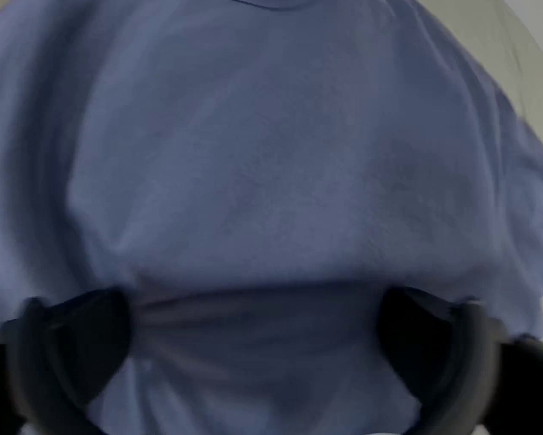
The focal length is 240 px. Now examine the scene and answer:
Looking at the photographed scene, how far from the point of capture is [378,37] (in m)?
0.081

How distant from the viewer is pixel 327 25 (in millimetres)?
77

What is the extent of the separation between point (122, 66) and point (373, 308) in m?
0.127

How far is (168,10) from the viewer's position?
0.212 ft

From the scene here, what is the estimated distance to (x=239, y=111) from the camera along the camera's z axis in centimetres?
7.2

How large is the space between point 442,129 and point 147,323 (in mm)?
139

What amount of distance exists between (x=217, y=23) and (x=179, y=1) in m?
0.022

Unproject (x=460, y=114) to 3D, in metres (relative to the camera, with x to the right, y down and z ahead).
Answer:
(0.094, -0.045, 0.088)

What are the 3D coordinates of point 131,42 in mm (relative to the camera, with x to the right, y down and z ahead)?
(-51, -63, 62)

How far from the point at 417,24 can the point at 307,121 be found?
0.336 feet

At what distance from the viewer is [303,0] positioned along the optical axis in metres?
0.075

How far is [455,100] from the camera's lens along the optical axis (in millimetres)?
88

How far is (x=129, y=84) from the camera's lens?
65 mm

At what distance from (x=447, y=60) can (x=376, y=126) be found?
79mm

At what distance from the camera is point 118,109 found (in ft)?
0.213

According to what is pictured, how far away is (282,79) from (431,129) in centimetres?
6.6

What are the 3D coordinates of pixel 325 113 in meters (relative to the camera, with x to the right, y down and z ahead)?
(0.019, -0.035, 0.076)

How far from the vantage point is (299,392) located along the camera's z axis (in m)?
0.074
